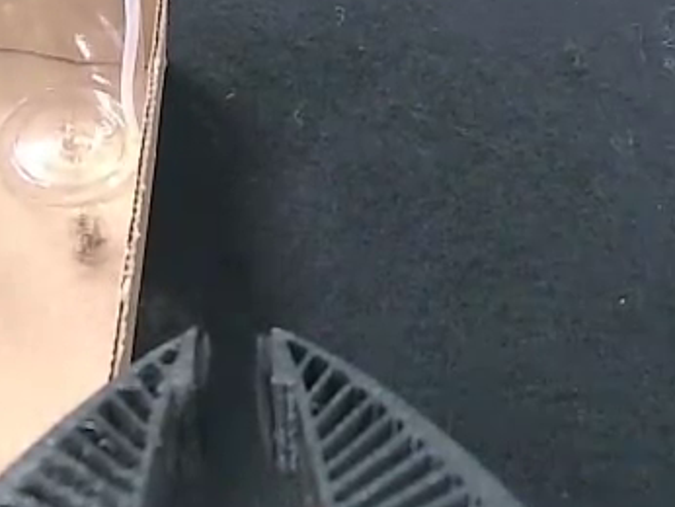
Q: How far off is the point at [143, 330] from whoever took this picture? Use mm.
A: 252 mm
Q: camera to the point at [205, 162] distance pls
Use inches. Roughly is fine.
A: 11 in
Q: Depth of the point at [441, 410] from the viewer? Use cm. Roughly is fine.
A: 25 cm
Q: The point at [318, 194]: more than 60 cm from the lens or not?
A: no
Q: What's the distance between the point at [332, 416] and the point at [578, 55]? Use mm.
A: 249 mm
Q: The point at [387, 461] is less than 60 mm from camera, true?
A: no
